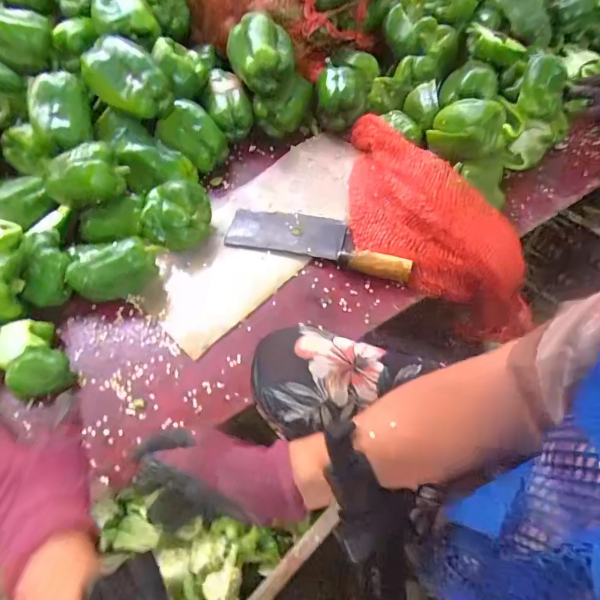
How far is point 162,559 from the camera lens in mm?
451

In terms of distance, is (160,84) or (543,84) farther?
(543,84)

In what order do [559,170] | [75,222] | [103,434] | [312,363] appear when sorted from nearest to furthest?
[312,363]
[103,434]
[75,222]
[559,170]

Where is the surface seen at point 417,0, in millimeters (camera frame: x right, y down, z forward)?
(227, -578, 799)

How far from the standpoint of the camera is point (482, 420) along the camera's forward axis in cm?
32.4

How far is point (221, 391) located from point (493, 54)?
26.47 inches

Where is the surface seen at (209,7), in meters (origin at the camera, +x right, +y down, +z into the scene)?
(-0.166, -0.538, 0.761)

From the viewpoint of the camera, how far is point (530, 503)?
23.5 centimetres

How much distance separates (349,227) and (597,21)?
669mm

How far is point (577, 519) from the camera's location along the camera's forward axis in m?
0.205

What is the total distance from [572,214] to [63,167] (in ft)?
2.606

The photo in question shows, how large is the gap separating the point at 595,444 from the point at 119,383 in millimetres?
442

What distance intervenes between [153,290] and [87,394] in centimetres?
14.4

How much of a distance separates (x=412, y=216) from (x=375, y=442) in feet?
1.090

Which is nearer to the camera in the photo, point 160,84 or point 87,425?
point 87,425

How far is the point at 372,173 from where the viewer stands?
61.8 centimetres

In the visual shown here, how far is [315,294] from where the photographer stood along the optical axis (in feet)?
1.814

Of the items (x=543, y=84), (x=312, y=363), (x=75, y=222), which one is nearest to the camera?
(x=312, y=363)

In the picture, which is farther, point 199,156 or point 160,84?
point 199,156

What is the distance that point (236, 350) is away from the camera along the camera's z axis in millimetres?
500

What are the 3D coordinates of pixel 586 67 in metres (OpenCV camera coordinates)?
(0.543, -0.440, 0.785)

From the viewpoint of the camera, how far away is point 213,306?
1.962 feet

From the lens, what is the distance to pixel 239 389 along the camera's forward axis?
0.476 meters
